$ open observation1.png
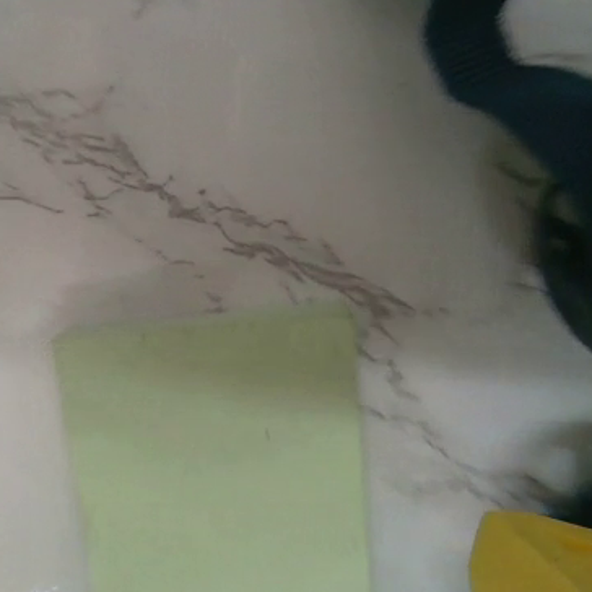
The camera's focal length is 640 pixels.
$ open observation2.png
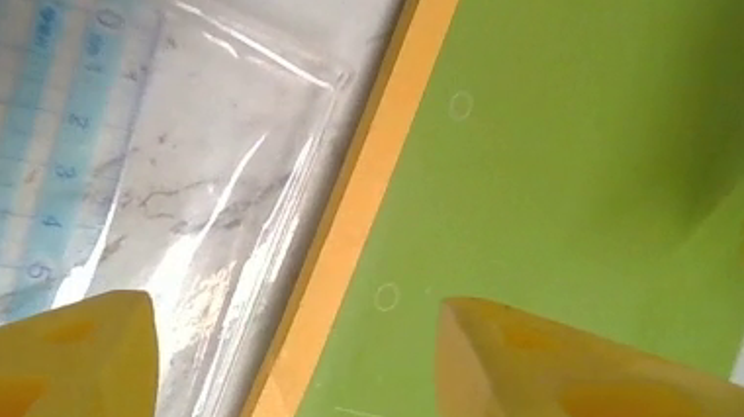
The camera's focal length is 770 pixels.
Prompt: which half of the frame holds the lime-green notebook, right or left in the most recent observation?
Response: right

